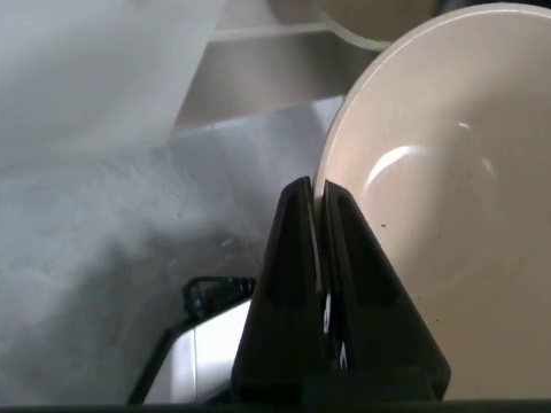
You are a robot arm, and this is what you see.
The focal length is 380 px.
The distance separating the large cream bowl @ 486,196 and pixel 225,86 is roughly 55 centimeters.
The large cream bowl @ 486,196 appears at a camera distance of 17 centimeters.
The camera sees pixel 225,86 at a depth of 65 centimeters.
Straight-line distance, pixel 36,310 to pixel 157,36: 55 centimeters.
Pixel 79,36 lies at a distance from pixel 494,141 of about 25 centimeters.
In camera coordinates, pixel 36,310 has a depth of 62 centimeters.
